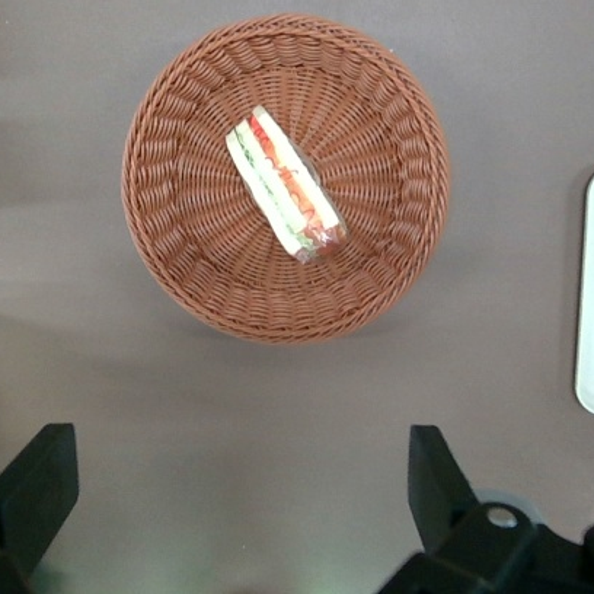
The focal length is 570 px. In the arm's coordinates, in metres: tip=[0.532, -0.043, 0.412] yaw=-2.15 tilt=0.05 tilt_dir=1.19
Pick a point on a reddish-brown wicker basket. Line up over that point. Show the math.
Reddish-brown wicker basket: pixel (338, 92)
Going straight down, the gripper lands at: (289, 256)
Gap right in the image ≈ 0.043 m
Gap up in the image ≈ 0.134 m
Image right, in the arm's axes = (cos(yaw), sin(yaw)) = (cos(-2.15), sin(-2.15)) = (-0.547, -0.837)
Image up, in the arm's axes = (-sin(yaw), cos(yaw)) = (0.837, -0.547)
Move = gap right · image right + gap up · image up = 0.043 · (-0.547, -0.837) + 0.134 · (0.837, -0.547) = (0.089, -0.109) m
Target = tip + move = (0.532, -0.043) + (0.089, -0.109) = (0.621, -0.152) m
Distance to move = √(0.089² + (-0.109)²) = 0.141 m
Already lined up (within 0.02 m)? 0.141 ≥ 0.02, so no
